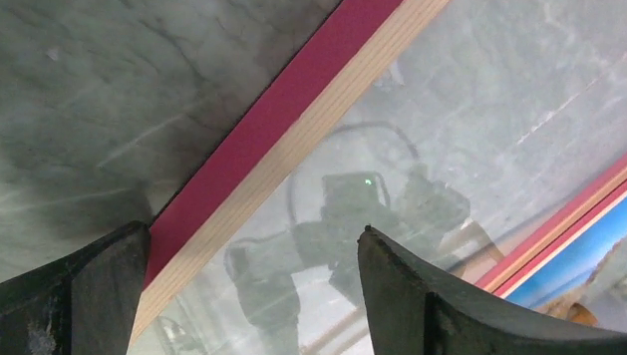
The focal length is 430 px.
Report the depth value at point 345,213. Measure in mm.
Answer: 215 millimeters
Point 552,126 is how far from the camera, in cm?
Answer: 26.8 centimeters
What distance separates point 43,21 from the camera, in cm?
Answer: 9.4 centimeters
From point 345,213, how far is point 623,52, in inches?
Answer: 7.1 inches
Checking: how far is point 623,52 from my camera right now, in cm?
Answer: 25.1 centimeters
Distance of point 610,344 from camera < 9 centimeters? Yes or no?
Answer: yes
